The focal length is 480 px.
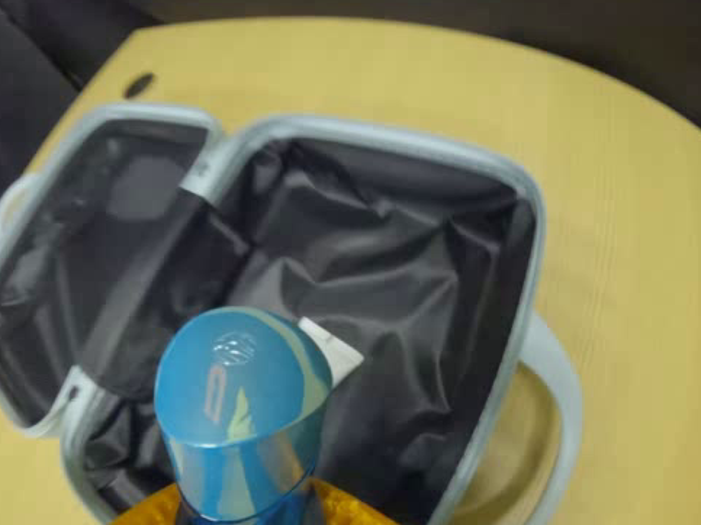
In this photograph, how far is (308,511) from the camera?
0.116m

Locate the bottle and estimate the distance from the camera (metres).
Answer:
[238, 415], 0.081 metres

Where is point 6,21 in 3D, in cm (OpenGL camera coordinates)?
(-41.4, 38.9, -43.0)

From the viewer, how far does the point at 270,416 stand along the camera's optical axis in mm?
82

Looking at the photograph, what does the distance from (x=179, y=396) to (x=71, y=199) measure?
37.7 centimetres

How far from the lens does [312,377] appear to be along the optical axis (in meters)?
0.090

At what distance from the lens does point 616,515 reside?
23.8 centimetres

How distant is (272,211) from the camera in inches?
13.31

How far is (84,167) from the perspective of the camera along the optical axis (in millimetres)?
382

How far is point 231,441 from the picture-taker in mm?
79

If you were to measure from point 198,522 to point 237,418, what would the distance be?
5.1 cm

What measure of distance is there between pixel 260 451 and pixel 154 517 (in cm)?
5.3

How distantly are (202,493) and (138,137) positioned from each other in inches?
15.14

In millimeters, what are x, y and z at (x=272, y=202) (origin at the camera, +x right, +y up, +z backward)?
(-55, 50, -338)

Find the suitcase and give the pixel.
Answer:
(523,225)

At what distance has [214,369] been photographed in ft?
0.280
